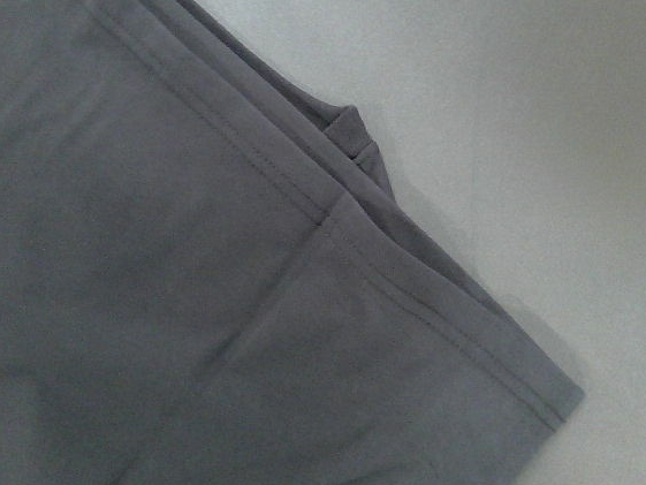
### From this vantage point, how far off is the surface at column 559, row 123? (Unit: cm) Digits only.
22.8

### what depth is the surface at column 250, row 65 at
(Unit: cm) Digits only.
24.1

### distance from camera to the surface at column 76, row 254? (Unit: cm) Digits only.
24.7

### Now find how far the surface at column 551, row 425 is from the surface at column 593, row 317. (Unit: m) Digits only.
0.049

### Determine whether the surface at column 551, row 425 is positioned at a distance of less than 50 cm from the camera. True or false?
True.

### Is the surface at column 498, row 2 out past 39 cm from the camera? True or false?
False.

